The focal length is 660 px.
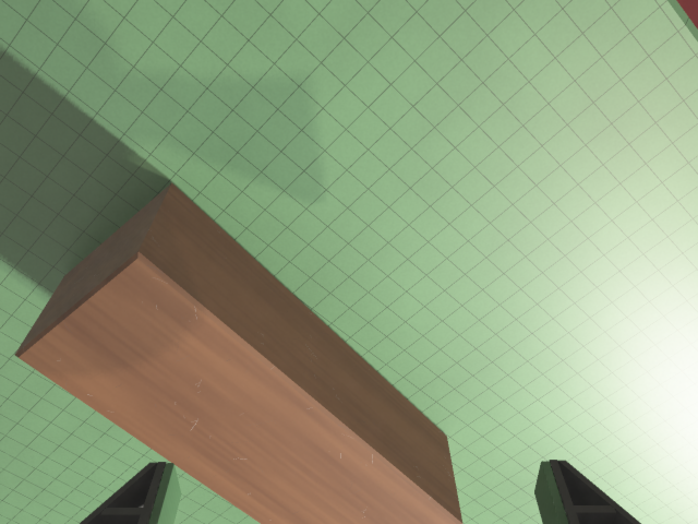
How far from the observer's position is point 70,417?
23.4 cm

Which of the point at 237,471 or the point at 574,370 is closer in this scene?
the point at 237,471

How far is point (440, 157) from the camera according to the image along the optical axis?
18.2 centimetres

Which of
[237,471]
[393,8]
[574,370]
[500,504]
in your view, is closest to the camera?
[393,8]

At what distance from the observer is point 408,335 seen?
21.6 cm

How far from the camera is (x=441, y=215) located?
0.192m

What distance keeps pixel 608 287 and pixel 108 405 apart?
0.500ft

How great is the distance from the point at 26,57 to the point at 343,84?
0.080m

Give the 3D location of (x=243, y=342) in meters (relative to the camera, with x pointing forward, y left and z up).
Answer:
(0.168, 0.027, -0.020)

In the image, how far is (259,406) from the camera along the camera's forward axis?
0.179 metres

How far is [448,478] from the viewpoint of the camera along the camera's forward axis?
22.0 centimetres

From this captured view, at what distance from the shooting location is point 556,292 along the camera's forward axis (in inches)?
8.17

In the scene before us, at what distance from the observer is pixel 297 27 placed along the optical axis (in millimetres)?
163

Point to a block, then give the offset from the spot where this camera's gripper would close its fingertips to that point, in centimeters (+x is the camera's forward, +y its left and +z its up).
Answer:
(237, 379), offset (3.6, 3.1, 1.4)

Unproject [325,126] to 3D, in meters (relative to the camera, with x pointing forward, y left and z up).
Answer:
(0.177, 0.006, 0.037)

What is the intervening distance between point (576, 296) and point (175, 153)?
0.130m

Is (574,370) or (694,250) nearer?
(694,250)

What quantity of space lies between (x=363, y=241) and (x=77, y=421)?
12.5 cm
